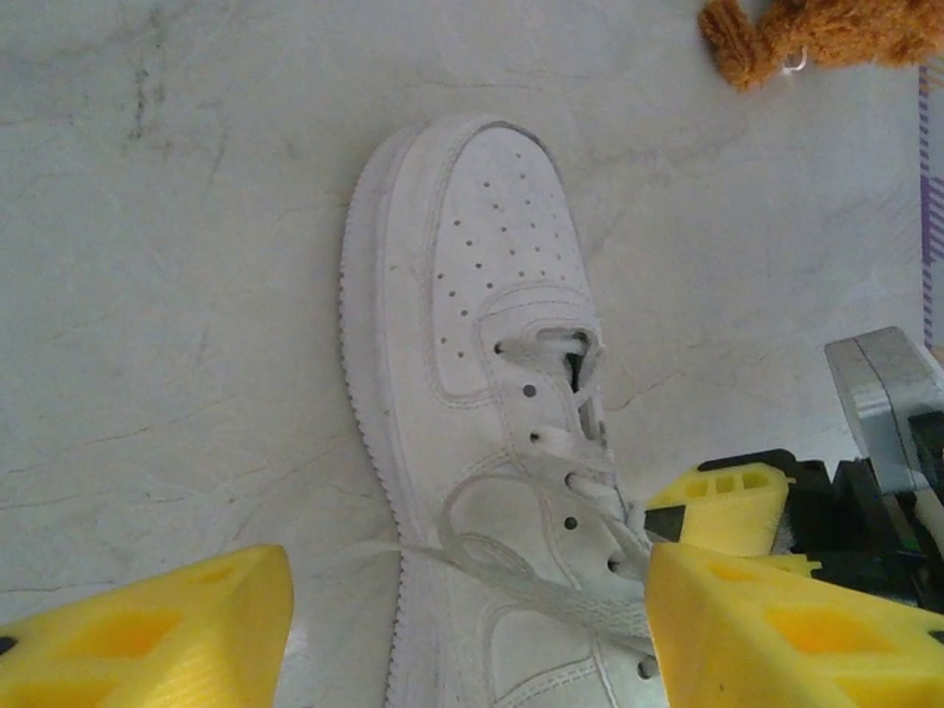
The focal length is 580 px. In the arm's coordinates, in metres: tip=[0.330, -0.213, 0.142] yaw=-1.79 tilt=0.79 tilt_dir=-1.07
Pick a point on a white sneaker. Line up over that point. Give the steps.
White sneaker: pixel (469, 325)
Spot straight below the gripper: (242, 475)
Offset right in the image ~ 0.046 m
Offset up in the image ~ 0.047 m
Image right, in the arm's axes = (cos(yaw), sin(yaw)) = (cos(-1.79), sin(-1.79)) = (-0.217, -0.976)
Image up, in the arm's axes = (-sin(yaw), cos(yaw)) = (0.976, -0.217)
Move = offset right * image right + offset up * image up = 0.046 * (-0.217, -0.976) + 0.047 * (0.976, -0.217) = (0.036, -0.055) m
Goal = tip + move = (0.330, -0.213) + (0.036, -0.055) = (0.366, -0.268) m
Distance to move = sqrt(0.036**2 + (-0.055)**2) = 0.066 m
Lined up before the move (within 0.02 m)? 0.066 >= 0.02, so no
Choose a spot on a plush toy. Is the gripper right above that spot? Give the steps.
Plush toy: pixel (831, 33)
Spot straight below the gripper: (242, 475)
Offset right in the image ~ 0.334 m
Offset up in the image ~ 0.242 m
Image right, in the arm's axes = (cos(yaw), sin(yaw)) = (cos(-1.79), sin(-1.79)) = (-0.217, -0.976)
Image up, in the arm's axes = (-sin(yaw), cos(yaw)) = (0.976, -0.217)
Move = offset right * image right + offset up * image up = 0.334 * (-0.217, -0.976) + 0.242 * (0.976, -0.217) = (0.164, -0.378) m
Goal = tip + move = (0.330, -0.213) + (0.164, -0.378) = (0.494, -0.591) m
Distance to move = sqrt(0.164**2 + (-0.378)**2) = 0.412 m
Lined up (within 0.02 m)? 0.412 >= 0.02, so no
